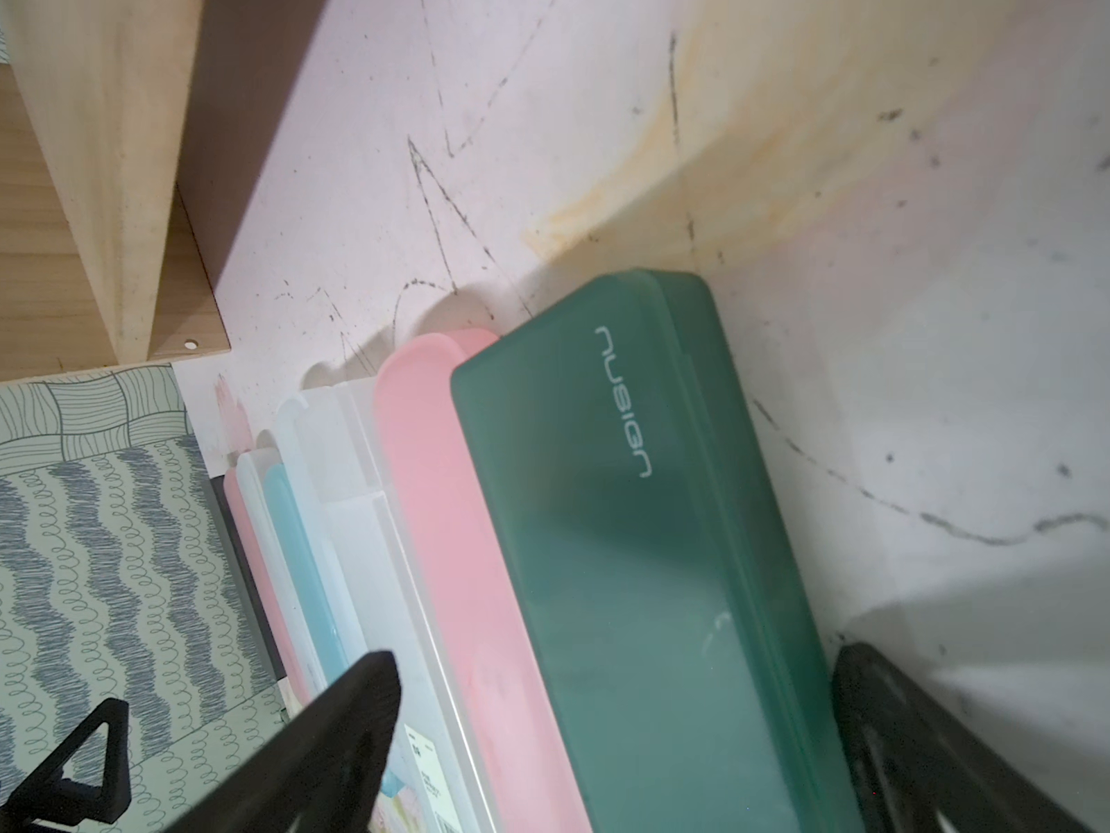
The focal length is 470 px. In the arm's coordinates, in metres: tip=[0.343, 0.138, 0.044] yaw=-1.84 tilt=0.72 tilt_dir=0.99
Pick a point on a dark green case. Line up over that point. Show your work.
Dark green case: pixel (635, 541)
Spot straight below the gripper: (624, 661)
Error right in the image ≈ 0.002 m
Error up in the image ≈ 0.026 m
Image right, in the arm's axes = (cos(yaw), sin(yaw)) = (cos(-1.84), sin(-1.84)) = (-0.266, -0.964)
Image up, in the arm's axes = (-sin(yaw), cos(yaw)) = (0.964, -0.266)
Move = error right × image right + error up × image up = 0.002 × (-0.266, -0.964) + 0.026 × (0.964, -0.266) = (0.025, -0.009) m
Goal = tip + move = (0.343, 0.138) + (0.025, -0.009) = (0.368, 0.129) m
Distance to move = √(0.025² + (-0.009)²) = 0.027 m
Already lined up (within 0.02 m)? 0.027 ≥ 0.02, so no
